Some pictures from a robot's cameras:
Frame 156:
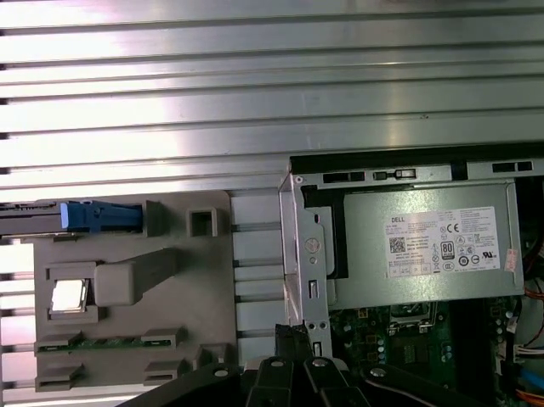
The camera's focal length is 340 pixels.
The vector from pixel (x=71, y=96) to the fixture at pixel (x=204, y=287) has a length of 26 cm.
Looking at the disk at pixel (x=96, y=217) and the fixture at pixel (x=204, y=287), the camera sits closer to the disk.
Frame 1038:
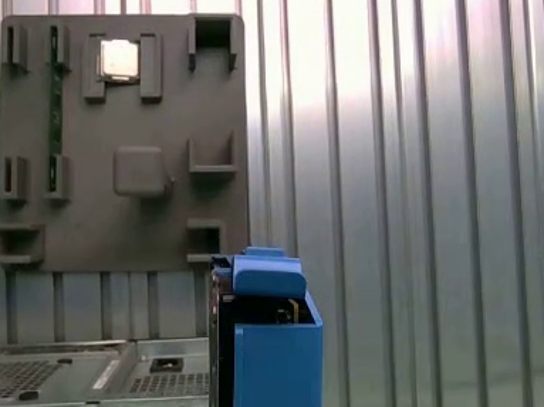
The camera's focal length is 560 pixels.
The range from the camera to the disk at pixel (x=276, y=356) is 12 cm.
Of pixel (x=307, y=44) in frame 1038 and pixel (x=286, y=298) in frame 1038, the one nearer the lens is pixel (x=286, y=298) in frame 1038.
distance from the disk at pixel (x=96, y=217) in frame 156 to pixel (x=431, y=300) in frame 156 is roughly 24 cm
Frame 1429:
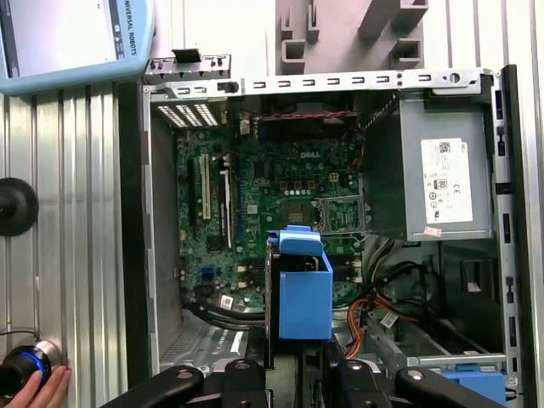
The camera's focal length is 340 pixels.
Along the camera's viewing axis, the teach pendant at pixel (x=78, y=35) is 45 cm out.
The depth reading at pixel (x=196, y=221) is 45 cm.
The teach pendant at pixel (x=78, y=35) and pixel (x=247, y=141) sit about 27 cm from each other.
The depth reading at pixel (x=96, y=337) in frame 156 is 36 cm.
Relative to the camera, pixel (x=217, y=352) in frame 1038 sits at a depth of 13 cm.
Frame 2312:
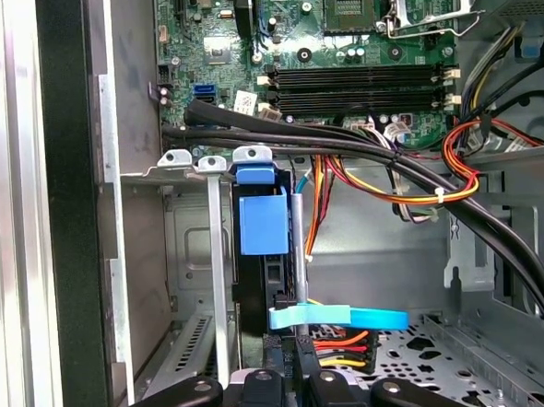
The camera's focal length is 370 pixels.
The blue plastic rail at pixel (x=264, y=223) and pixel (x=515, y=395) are 17 cm apart.
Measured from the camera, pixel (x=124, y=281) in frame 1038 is 46 cm away.
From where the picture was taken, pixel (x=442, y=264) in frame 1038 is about 50 cm away.
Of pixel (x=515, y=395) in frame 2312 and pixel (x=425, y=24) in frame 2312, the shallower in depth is pixel (x=515, y=395) in frame 2312.
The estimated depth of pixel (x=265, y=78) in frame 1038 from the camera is 49 cm.
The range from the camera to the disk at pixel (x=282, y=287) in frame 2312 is 17 cm.
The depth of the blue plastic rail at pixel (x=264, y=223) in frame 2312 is 16 cm.
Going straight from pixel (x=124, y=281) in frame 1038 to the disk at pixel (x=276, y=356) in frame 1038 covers 36 cm.
